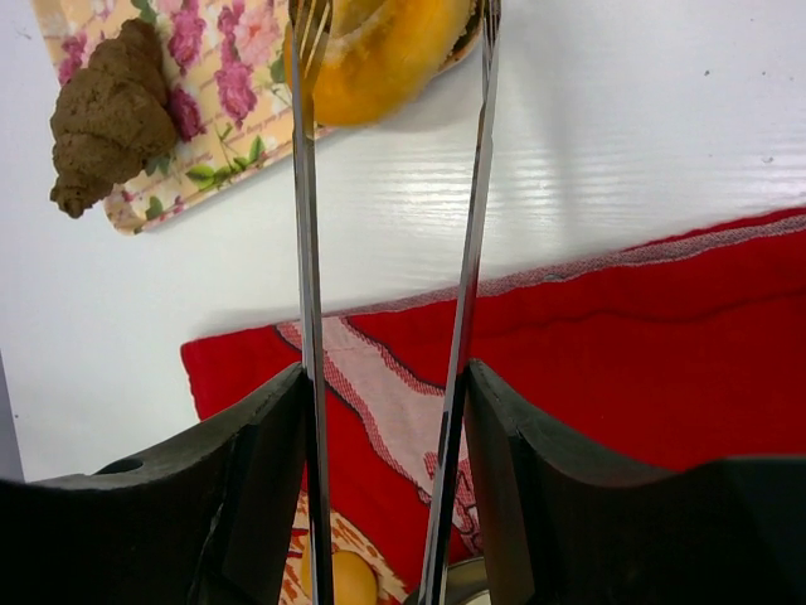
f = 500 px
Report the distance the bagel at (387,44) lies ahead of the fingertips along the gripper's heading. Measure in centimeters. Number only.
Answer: 12.4
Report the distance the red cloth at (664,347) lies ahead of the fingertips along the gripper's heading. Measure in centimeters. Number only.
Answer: 3.8
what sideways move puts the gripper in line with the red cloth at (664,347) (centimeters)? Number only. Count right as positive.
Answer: 11.4
